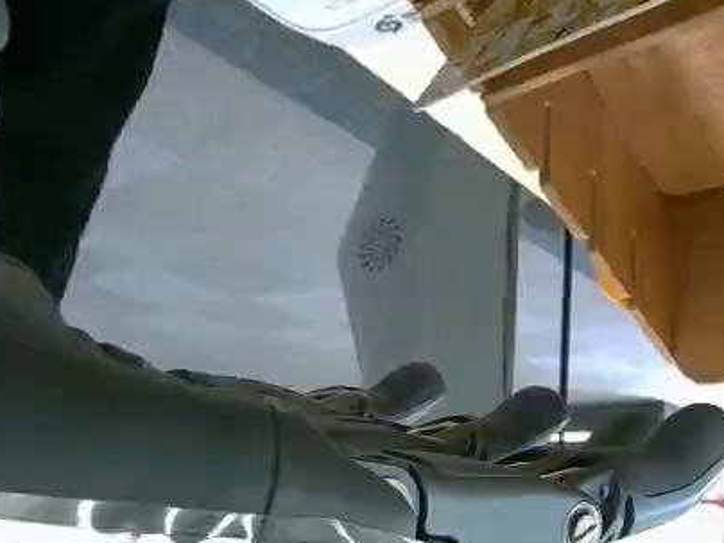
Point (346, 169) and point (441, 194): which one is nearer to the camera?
Point (441, 194) sits closer.
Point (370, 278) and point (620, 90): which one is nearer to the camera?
Point (620, 90) sits closer.
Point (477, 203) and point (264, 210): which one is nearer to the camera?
Point (477, 203) sits closer.
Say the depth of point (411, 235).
The camera is 1.2 meters from point (411, 235).
